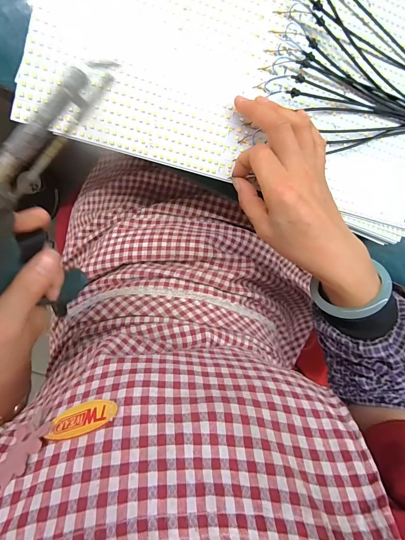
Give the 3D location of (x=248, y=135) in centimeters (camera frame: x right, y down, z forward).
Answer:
(4.4, -13.5, 27.3)

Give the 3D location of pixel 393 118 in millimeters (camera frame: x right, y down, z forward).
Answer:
(204, -166, 299)

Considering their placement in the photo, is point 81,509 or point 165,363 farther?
point 165,363

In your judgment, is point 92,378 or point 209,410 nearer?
point 209,410

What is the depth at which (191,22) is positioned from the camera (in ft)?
0.763

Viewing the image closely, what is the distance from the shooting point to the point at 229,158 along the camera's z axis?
0.277 metres

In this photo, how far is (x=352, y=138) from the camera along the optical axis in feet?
0.985

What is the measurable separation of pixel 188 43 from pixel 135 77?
0.059m

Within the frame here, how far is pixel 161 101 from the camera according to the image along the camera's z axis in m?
0.248

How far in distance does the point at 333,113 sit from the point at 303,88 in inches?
1.70

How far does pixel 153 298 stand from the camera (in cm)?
33.1

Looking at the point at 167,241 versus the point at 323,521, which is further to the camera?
the point at 167,241

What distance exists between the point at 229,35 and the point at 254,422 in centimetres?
31.0

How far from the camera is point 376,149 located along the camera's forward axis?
30.8 centimetres

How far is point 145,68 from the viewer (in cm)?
23.6

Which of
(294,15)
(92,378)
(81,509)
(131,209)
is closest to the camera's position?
(81,509)

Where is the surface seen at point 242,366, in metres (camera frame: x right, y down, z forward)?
(0.029, 0.066, 0.238)

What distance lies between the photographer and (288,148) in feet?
0.754

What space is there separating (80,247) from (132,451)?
28.8 cm

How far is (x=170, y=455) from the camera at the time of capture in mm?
181

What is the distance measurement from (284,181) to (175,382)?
0.165 m

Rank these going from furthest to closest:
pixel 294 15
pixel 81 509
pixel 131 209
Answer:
pixel 131 209, pixel 294 15, pixel 81 509

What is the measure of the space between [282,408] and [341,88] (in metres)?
0.297
